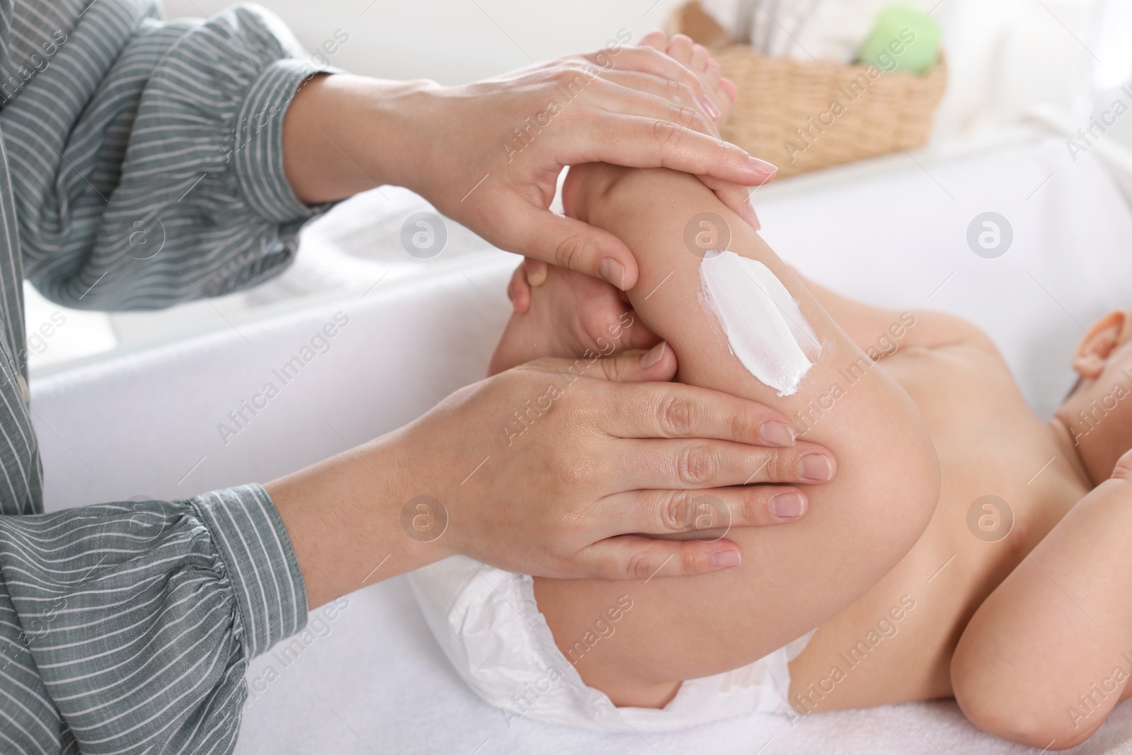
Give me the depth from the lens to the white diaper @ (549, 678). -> 41.4 cm
